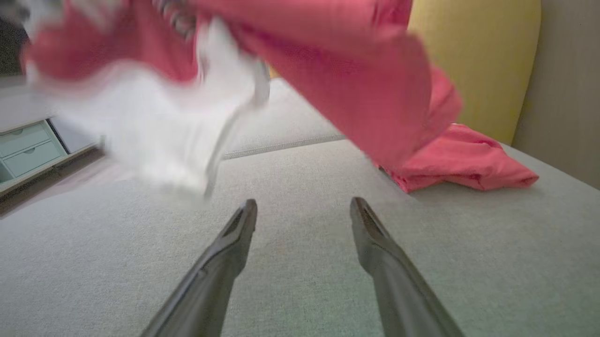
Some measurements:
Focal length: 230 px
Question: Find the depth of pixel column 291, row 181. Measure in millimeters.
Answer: 344 mm.

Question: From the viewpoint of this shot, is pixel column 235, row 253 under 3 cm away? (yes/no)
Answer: No.

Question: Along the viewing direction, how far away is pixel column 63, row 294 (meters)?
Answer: 0.232 m.

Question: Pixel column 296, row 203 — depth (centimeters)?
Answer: 29.5 cm.

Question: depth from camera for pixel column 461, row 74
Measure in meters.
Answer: 0.534 m.

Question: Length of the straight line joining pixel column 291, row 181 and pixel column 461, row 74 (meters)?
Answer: 0.509 m.

